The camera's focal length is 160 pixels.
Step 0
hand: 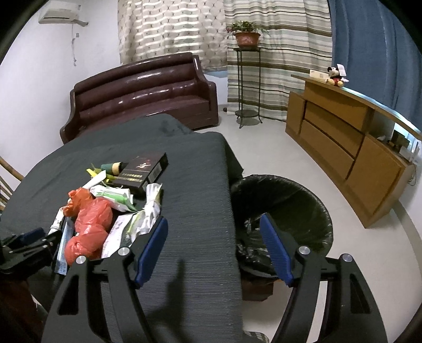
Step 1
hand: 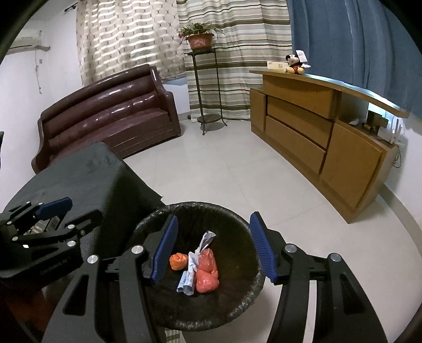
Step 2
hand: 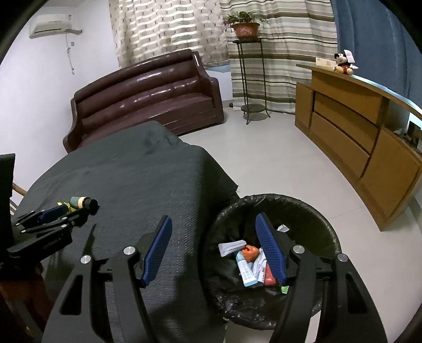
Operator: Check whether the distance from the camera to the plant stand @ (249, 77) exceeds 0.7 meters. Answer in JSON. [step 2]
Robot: {"value": true}
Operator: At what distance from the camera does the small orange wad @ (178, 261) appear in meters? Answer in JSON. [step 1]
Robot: {"value_m": 0.30}
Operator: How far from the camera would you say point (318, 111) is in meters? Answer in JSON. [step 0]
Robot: {"value_m": 1.00}
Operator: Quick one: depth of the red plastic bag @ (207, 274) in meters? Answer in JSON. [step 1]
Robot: {"value_m": 0.27}
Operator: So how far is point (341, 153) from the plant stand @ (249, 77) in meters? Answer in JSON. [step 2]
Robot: {"value_m": 1.37}
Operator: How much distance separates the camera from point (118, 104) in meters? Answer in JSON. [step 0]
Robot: {"value_m": 1.60}
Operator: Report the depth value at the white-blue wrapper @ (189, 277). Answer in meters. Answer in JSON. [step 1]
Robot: {"value_m": 0.26}
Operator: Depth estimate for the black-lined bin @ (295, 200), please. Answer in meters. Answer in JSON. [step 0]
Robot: {"value_m": 0.36}
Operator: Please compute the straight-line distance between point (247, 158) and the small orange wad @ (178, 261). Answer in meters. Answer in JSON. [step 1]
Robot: {"value_m": 1.11}
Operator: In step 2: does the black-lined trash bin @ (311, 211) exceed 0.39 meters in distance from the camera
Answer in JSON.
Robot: {"value": false}
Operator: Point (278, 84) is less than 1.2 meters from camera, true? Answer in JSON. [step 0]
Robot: {"value": false}
